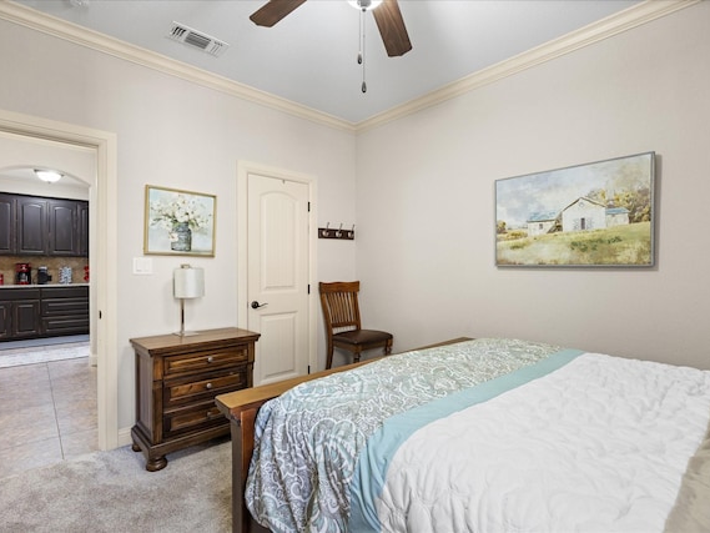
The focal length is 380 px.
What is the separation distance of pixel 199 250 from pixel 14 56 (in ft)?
5.09

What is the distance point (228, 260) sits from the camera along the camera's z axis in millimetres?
3225

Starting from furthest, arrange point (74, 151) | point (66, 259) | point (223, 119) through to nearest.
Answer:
1. point (66, 259)
2. point (74, 151)
3. point (223, 119)

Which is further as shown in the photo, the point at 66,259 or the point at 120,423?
the point at 66,259

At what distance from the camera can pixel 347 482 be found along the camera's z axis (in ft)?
3.51

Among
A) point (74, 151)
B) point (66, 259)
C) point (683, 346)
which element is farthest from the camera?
point (66, 259)

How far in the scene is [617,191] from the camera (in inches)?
90.0

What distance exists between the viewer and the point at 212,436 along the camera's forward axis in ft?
8.50

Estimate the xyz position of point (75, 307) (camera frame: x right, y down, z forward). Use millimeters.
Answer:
(-4801, 709, 6723)

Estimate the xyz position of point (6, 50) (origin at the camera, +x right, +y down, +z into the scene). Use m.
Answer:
(-2.06, -1.28, 2.33)

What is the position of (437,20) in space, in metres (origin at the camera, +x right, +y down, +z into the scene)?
(0.51, -1.51, 2.32)

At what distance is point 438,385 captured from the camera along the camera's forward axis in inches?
57.1

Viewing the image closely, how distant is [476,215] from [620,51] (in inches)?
53.5

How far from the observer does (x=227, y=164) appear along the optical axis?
126 inches

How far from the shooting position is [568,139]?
253 cm

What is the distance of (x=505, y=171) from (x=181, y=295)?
2.57m

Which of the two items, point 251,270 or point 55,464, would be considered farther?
point 251,270

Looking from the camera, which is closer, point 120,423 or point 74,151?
point 120,423

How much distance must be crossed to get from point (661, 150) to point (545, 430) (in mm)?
2005

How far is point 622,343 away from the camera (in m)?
2.31

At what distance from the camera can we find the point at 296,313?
371 cm

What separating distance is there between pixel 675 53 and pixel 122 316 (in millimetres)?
3832

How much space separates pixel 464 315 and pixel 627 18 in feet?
7.31
